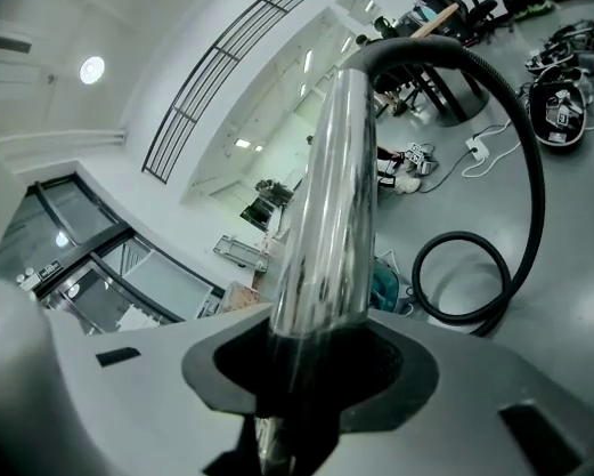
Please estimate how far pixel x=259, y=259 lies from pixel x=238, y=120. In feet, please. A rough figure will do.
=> 11
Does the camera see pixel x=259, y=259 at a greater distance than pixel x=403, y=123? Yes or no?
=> Yes
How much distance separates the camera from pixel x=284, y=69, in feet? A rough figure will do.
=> 10
